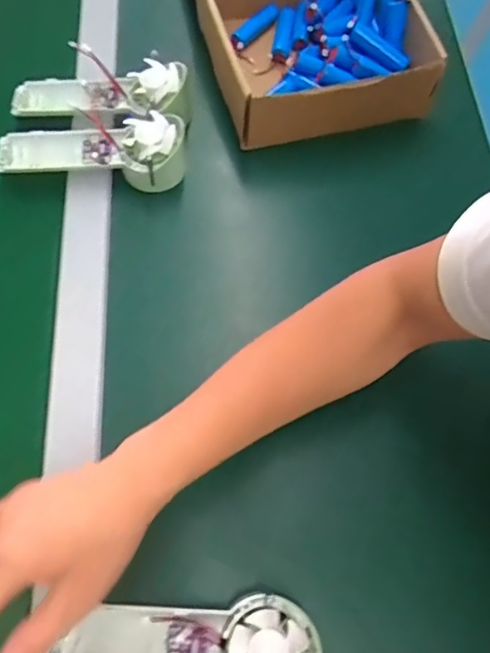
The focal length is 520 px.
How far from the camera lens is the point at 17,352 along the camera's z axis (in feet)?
1.802

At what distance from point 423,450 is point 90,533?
0.261m

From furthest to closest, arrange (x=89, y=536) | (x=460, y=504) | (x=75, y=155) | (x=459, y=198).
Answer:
(x=459, y=198), (x=75, y=155), (x=460, y=504), (x=89, y=536)

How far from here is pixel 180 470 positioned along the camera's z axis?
1.057ft

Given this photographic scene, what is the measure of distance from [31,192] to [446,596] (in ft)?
1.723

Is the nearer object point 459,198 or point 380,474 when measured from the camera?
point 380,474

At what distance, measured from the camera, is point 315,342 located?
335 millimetres

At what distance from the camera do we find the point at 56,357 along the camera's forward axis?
17.16 inches

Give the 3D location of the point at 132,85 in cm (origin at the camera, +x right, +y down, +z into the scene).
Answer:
(-11.5, -24.6, 53.2)

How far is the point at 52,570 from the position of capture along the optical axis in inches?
11.38

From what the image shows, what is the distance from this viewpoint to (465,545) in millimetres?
413

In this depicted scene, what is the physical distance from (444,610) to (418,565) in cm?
3.7

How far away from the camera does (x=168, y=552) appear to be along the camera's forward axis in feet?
1.394

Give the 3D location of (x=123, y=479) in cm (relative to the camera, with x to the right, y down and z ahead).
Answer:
(-7.3, 9.2, 31.1)

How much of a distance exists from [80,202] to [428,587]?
1.493 feet

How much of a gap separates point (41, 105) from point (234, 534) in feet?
1.496

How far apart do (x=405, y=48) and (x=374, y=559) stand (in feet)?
1.679

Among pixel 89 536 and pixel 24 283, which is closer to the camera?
pixel 89 536

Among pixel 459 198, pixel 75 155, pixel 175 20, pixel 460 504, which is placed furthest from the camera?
pixel 175 20

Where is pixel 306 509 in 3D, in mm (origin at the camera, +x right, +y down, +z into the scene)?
(52, 155, 436)

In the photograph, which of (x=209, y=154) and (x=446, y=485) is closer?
(x=446, y=485)

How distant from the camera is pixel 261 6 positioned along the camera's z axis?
23.78 inches

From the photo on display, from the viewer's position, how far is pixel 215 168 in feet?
1.764
